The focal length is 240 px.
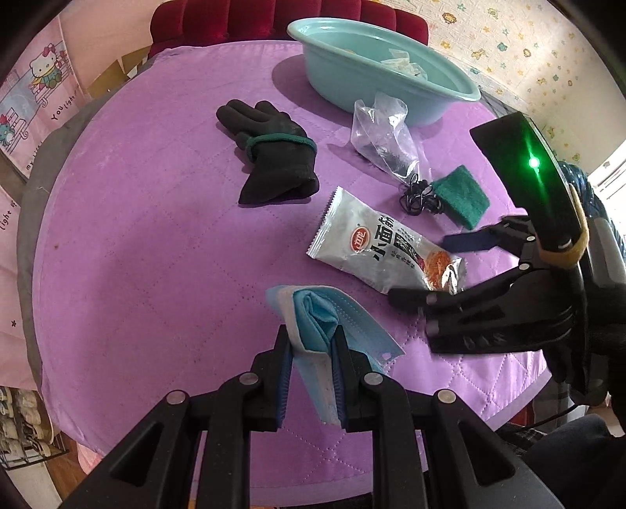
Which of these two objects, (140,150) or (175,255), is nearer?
(175,255)

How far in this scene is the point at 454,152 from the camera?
263 millimetres

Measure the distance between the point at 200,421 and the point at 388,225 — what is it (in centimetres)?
17.6

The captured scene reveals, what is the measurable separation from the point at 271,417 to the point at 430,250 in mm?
186

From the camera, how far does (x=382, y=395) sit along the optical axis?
6.5 centimetres

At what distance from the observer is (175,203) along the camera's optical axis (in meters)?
0.180

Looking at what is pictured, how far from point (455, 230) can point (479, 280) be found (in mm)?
58

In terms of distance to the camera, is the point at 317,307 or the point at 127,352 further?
the point at 127,352

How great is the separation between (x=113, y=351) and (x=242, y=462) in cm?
16.5

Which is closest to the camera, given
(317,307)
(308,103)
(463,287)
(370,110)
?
(317,307)

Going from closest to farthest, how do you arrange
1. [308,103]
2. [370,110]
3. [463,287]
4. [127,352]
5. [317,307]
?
1. [317,307]
2. [127,352]
3. [370,110]
4. [463,287]
5. [308,103]

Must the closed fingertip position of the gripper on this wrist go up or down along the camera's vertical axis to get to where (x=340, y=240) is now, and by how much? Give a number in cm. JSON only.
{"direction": "up", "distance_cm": 5.7}

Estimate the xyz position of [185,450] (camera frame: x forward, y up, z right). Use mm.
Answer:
(47, -51, -35)

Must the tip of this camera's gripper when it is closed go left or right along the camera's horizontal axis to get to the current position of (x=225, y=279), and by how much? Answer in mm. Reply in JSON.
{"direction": "left", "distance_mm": 60}

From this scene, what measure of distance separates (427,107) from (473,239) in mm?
158

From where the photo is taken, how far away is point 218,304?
163 mm

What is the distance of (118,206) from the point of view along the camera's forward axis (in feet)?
0.553

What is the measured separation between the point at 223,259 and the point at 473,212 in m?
0.256

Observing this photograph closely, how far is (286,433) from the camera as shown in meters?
0.141

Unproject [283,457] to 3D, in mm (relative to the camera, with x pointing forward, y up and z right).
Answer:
(134, -133, -18)

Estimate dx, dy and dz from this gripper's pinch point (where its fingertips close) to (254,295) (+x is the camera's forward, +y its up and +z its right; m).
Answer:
(0.039, 0.017, -0.038)

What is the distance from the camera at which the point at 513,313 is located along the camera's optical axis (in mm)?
82

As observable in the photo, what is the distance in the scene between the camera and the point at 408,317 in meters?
0.182

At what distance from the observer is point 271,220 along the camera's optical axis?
19.0cm

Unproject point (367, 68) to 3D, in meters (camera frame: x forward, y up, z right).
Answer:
(0.161, 0.189, 0.055)

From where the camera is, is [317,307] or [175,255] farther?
[175,255]

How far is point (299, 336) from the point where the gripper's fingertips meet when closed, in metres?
0.034
